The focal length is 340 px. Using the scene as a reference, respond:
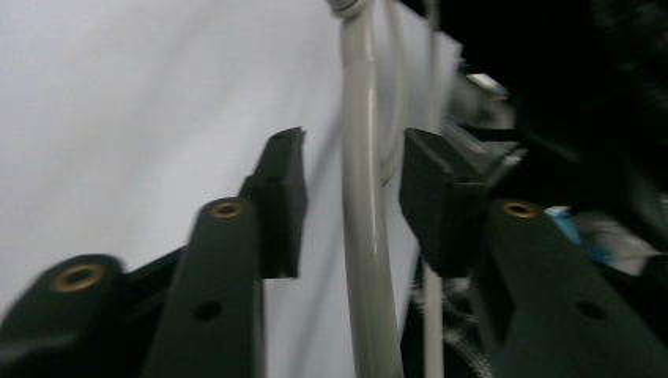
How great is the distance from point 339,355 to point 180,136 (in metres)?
0.194

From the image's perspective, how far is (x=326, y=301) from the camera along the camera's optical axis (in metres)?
0.252

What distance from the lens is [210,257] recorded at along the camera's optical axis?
64mm

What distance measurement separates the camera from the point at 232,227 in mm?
72

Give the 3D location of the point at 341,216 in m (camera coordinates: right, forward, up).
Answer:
(0.006, 0.284, -0.023)

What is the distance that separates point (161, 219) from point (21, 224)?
0.230 ft

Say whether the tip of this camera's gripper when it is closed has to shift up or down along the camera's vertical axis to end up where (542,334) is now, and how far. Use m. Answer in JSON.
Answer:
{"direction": "down", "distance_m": 0.027}

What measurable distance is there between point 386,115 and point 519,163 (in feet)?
0.677

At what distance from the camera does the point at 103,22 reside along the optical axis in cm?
25.4

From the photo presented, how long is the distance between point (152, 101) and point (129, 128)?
0.027 meters

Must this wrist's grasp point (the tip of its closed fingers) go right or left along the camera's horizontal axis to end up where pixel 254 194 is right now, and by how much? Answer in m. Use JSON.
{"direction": "left", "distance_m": 0.024}

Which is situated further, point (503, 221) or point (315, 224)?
point (315, 224)

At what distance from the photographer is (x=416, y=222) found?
0.338 feet

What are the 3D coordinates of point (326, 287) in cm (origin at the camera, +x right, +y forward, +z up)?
(-0.5, 25.7, -7.4)

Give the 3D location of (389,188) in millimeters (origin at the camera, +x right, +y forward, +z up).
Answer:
(52, 317, 1)

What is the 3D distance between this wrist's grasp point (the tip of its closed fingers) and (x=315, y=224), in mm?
168

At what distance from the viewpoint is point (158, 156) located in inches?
9.26

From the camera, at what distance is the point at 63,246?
0.635 ft

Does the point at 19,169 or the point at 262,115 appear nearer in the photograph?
the point at 19,169

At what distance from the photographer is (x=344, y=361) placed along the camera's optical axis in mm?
241

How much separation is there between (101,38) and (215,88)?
0.084 meters

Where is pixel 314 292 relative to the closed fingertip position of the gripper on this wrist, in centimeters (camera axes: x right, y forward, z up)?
(-1.9, 14.3, -8.0)

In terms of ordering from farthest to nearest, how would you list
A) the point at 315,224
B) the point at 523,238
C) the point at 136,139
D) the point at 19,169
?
1. the point at 315,224
2. the point at 136,139
3. the point at 19,169
4. the point at 523,238

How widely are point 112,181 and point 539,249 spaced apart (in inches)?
9.28

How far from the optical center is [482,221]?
0.270 feet

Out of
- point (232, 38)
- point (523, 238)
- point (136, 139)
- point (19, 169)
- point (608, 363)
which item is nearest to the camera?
point (608, 363)

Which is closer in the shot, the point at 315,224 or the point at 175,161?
the point at 175,161
